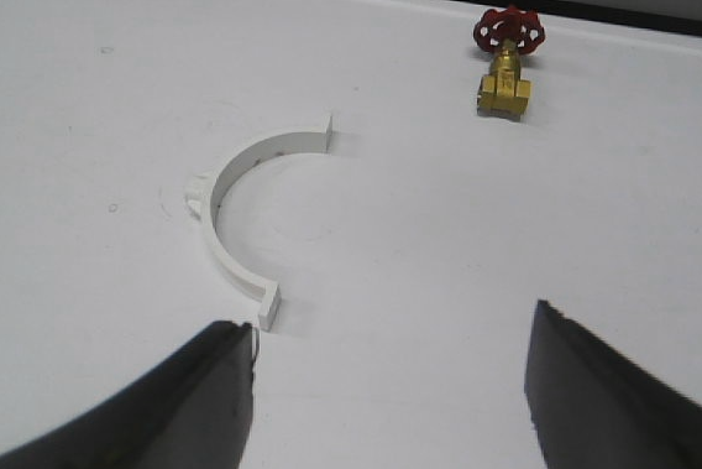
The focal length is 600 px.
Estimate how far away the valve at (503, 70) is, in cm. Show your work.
Real size ≈ 7.4 cm
Opposite edges: (497, 110), (513, 6)
Size in the image = sqrt((513 - 497)^2 + (110 - 6)^2) = 105 px
Depth = focal length * real size / size in the image = 600 * 7.4 / 105 = 42.3 cm
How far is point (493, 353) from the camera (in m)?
0.342
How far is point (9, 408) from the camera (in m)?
0.304
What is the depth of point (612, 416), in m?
0.087
